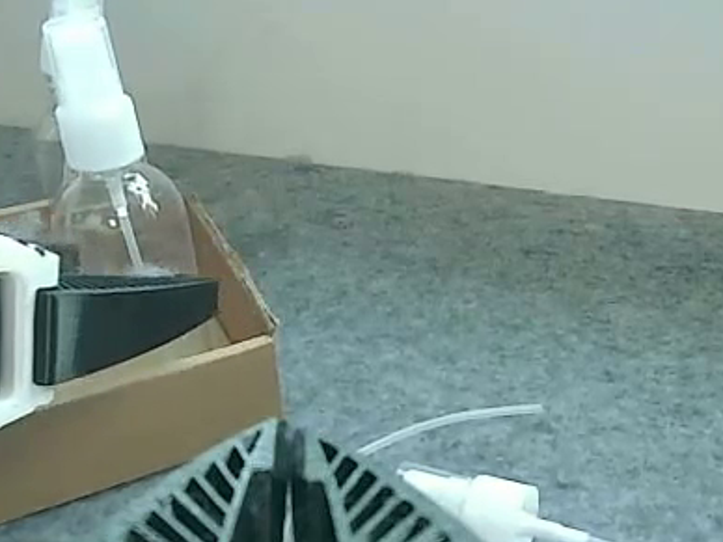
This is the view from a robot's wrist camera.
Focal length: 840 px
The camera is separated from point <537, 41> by 41.8cm.
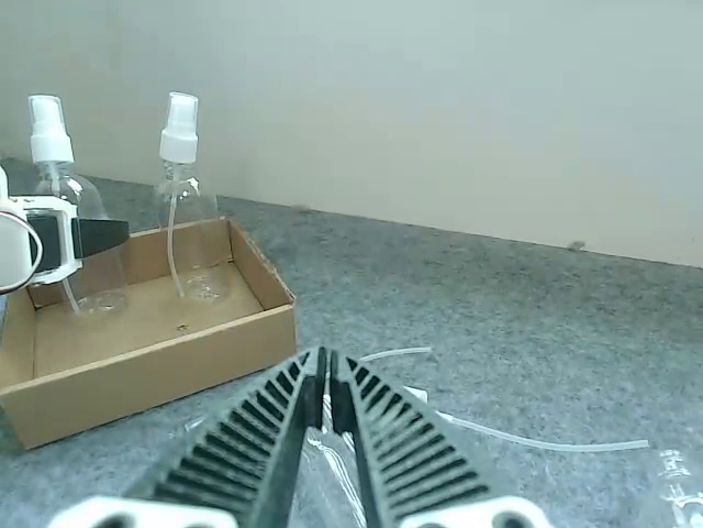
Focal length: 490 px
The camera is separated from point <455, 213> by 46.7cm.
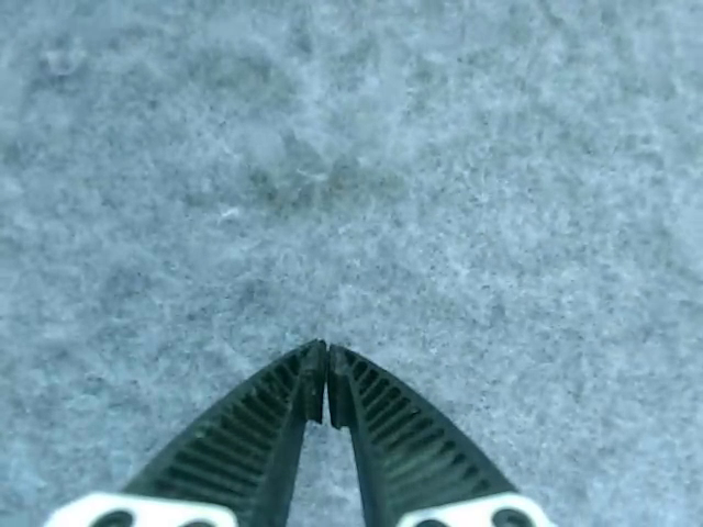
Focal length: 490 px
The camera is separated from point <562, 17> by 15.2cm.
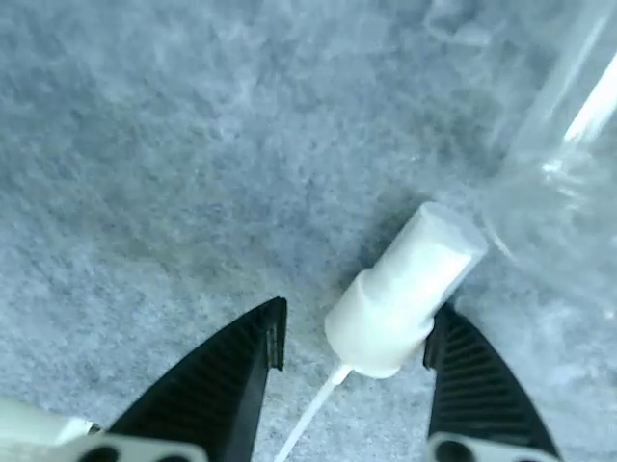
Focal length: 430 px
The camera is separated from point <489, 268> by 10.7cm.
